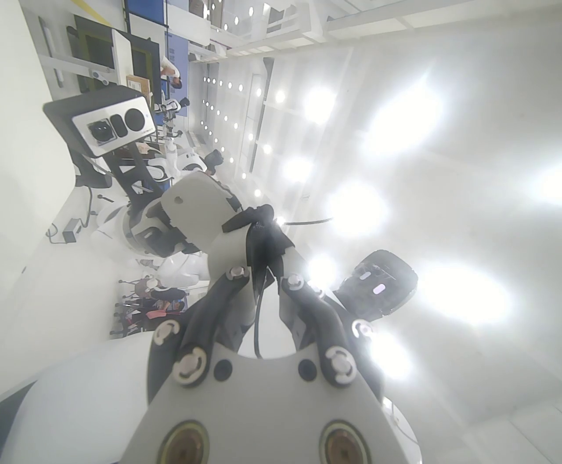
(1) In this picture, how far from the camera is pixel (184, 329)?
Options: 0.12 meters | 0.07 meters
Solution: 0.07 meters
(2) Need the closer of pixel (438, 327) and pixel (487, 162) to the camera.
Options: pixel (438, 327) | pixel (487, 162)
Solution: pixel (487, 162)
(3) Which is further into the scene, pixel (153, 240) or pixel (281, 101)?
Options: pixel (153, 240) | pixel (281, 101)
Solution: pixel (281, 101)
(4) If I'm looking through this camera, how far away is pixel (414, 392)?
Options: 0.81 meters | 1.59 meters | 0.41 meters | 3.11 meters
Solution: 3.11 meters
(5) I'd like the distance from the camera to pixel (390, 160).
Options: 0.71 meters | 3.27 meters | 1.52 meters
Solution: 3.27 meters
